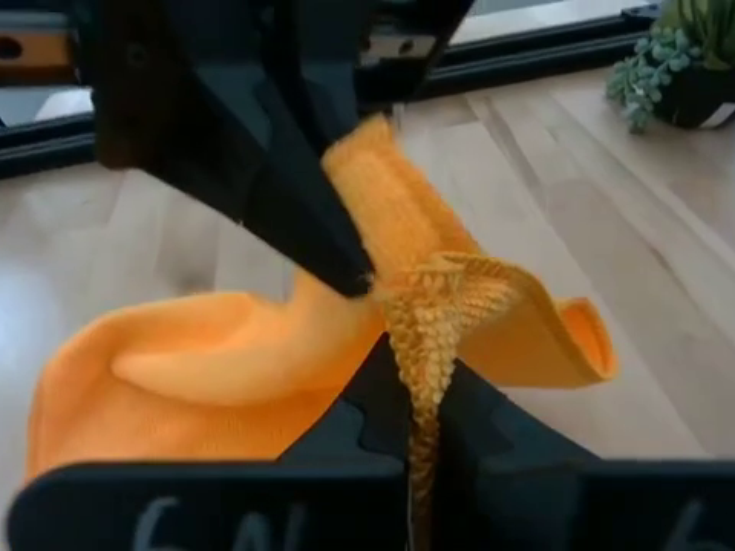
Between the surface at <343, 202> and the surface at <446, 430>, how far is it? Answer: 64 millimetres.
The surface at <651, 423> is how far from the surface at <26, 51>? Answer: 277 millimetres.
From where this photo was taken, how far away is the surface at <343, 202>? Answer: 119 millimetres.
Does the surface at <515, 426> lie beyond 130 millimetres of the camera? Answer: No.
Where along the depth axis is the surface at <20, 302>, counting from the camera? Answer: 354 millimetres.
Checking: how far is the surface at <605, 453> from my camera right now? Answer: 230 millimetres.
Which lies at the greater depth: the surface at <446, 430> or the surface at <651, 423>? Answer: The surface at <651, 423>.
